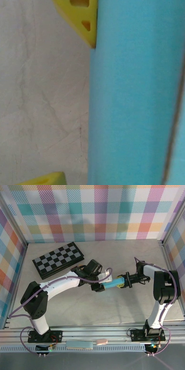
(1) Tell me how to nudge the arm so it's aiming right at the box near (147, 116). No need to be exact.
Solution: Right 1 centimeter / up 5 centimeters.
